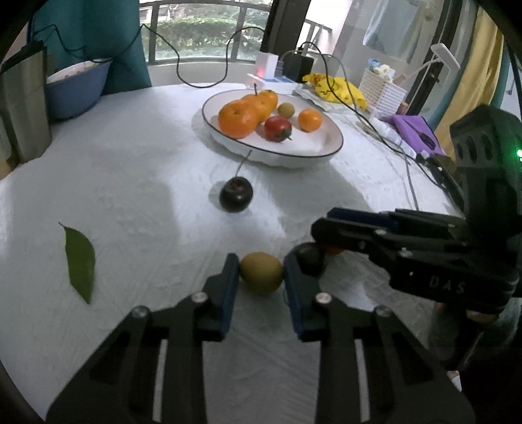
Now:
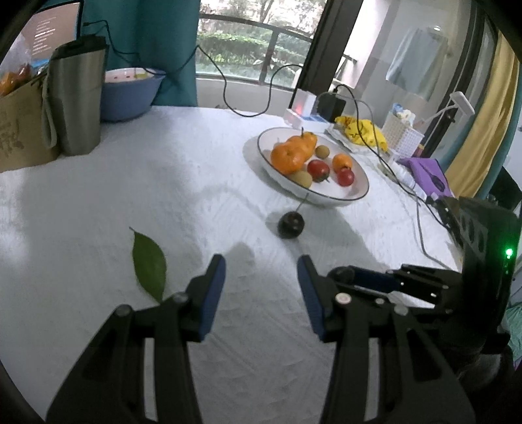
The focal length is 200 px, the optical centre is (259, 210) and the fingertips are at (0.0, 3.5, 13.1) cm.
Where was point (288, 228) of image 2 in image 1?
[230, 198]
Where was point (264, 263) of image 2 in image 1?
[203, 245]
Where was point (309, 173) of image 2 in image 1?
[267, 132]
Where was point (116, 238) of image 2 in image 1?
[53, 236]
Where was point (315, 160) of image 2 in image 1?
[273, 117]
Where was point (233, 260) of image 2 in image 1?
[164, 245]
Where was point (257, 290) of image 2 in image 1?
[194, 280]
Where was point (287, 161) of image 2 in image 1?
[234, 121]
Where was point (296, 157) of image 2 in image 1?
[246, 115]
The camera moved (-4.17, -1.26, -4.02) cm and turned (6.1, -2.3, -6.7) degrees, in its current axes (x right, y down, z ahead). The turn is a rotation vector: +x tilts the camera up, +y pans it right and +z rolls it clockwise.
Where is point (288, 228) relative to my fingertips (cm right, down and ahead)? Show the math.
Same point in image 1: (230, 198)
Lens distortion: small
Corrected for the turn = (230, 198) rotated by (-6.1, 2.3, 6.7) degrees = (239, 216)
Parallax in x = 239 − 288 = -49 px
Pixels from centre = 239 − 259 = -20 px
Depth = (focal length × move right − pixels from centre × move ahead) ÷ parallax = (200 × (-4.17) − (-20) × (-4.02)) ÷ (-49) = (-834 − 80.4) ÷ (-49) = -914.4 ÷ (-49) = 18.7 cm
Right of the camera = (x − centre x) × depth ÷ focal length = (288 − 259) × 18.7 ÷ 200 = 2.7 cm
Down from the camera = (y − centre y) × depth ÷ focal length = (228 − 210) × 18.7 ÷ 200 = 1.7 cm
From the fingertips = (right, down, depth) − fingertips = (2.7, 1.7, 18.7) − (0.0, 3.5, 13.1) = (2.7, -1.8, 5.6) cm
Would closing now pinch that exact spot? no
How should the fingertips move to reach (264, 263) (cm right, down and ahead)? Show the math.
Same point in image 1: (203, 245)
Lens distortion: small
Corrected for the turn = (203, 245) rotated by (-6.1, 2.3, 6.7) degrees = (205, 260)
Parallax in x = 205 − 264 = -59 px
Pixels from centre = 205 − 259 = -54 px
Depth = (focal length × move right − pixels from centre × move ahead) ÷ parallax = (200 × (-4.17) − (-54) × (-4.02)) ÷ (-59) = (-834 − 217.08) ÷ (-59) = -1051.08 ÷ (-59) = 17.8 cm
Right of the camera = (x − centre x) × depth ÷ focal length = (264 − 259) × 17.8 ÷ 200 = 0.4 cm
Down from the camera = (y − centre y) × depth ÷ focal length = (263 − 210) × 17.8 ÷ 200 = 4.7 cm
From the fingertips = (right, down, depth) − fingertips = (0.4, 4.7, 17.8) − (0.0, 3.5, 13.1) = (0.4, 1.2, 4.7) cm
Would closing now pinch that exact spot? no
